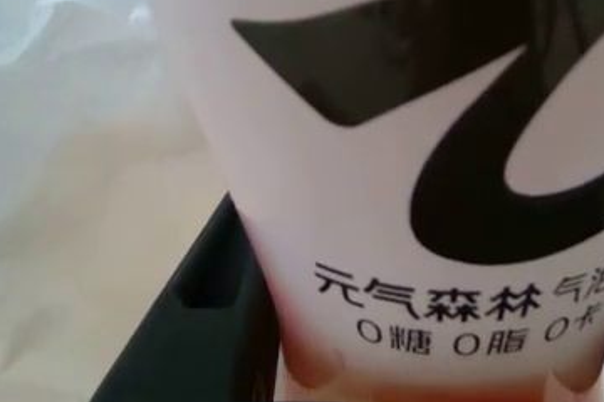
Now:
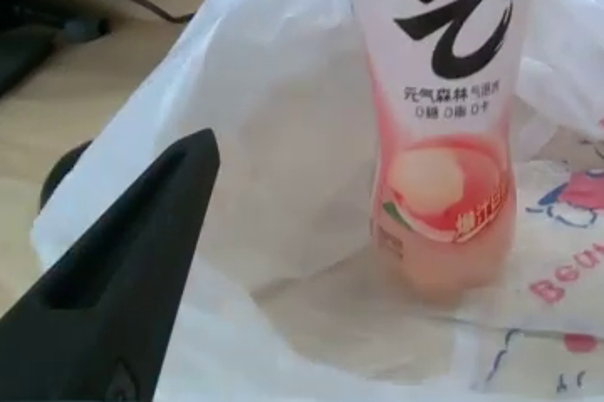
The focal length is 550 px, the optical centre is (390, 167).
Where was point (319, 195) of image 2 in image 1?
hidden
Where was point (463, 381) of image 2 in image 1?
out of view
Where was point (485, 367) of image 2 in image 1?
out of view
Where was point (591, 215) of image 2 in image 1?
out of view
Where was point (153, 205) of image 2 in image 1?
on the gripper
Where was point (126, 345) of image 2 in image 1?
on the gripper
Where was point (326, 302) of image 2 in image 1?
out of view
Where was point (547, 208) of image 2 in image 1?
out of view
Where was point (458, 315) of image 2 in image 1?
out of view
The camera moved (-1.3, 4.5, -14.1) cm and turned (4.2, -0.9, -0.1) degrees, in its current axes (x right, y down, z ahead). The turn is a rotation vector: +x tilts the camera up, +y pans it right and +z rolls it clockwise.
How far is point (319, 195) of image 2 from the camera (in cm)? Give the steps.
In image 1: hidden, so can't triangulate
Depth by eye ≈ 29.2 cm
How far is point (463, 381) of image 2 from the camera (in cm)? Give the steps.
In image 1: out of view, so can't triangulate
Depth by eye ≈ 21.6 cm
